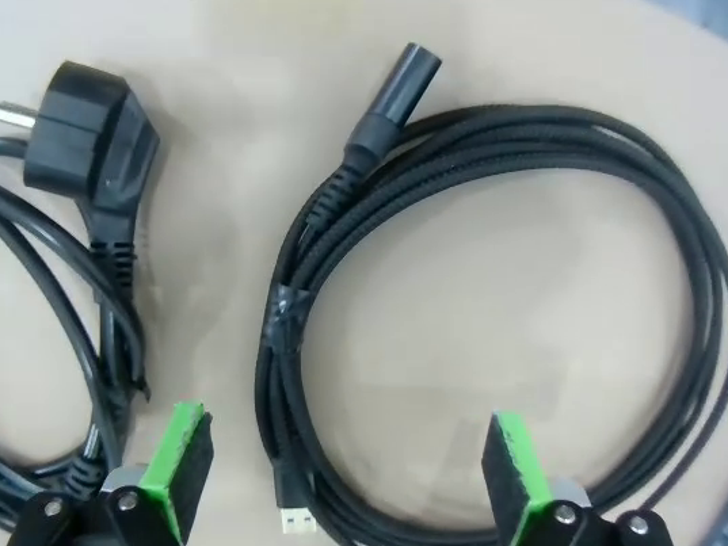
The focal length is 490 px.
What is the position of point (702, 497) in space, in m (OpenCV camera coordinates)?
(0.163, 0.105, 0.177)

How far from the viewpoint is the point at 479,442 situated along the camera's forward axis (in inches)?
6.39

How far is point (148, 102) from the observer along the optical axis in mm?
132

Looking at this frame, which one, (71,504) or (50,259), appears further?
(50,259)

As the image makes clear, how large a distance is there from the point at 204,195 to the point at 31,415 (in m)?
0.12

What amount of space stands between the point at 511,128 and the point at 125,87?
104mm

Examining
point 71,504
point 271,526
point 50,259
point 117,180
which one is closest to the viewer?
point 71,504

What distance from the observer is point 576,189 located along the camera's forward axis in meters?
0.14

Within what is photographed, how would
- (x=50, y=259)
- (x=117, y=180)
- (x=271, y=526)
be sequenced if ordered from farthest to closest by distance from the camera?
1. (x=271, y=526)
2. (x=50, y=259)
3. (x=117, y=180)

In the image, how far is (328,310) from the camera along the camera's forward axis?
14.9 cm

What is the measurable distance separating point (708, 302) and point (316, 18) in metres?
0.16

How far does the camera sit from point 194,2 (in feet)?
0.41

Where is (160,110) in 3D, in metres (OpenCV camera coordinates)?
(-0.060, -0.049, 0.132)

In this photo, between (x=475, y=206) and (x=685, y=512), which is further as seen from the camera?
(x=685, y=512)

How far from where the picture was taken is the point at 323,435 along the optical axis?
0.16 metres

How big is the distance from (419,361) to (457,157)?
0.212 ft

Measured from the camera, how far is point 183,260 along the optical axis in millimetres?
144

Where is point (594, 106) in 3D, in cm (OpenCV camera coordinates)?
(7.1, -5.1, 13.5)

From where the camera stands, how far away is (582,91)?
134 mm

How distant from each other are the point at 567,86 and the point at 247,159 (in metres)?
0.10

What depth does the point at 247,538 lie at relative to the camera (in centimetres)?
17.2

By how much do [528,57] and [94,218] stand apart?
13.2 cm

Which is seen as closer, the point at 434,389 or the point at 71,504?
the point at 71,504
